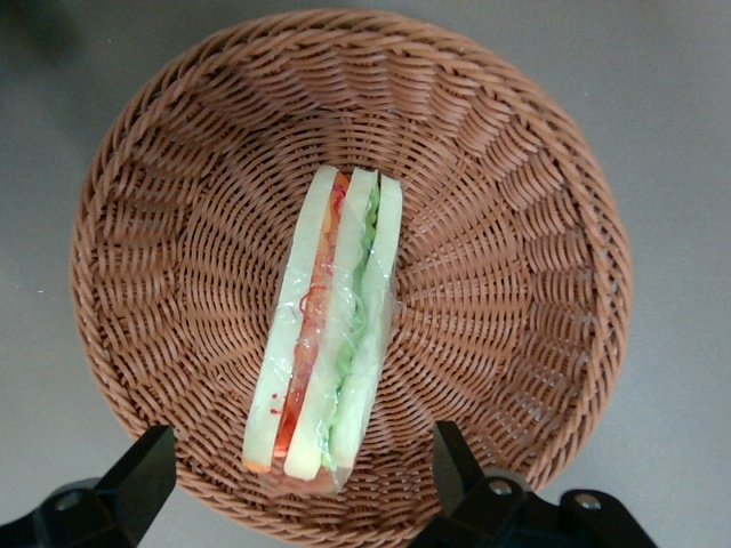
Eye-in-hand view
Operator: Exceeds 0.17 metres in width: the round reddish-brown basket? Return a boolean.
Robot: True
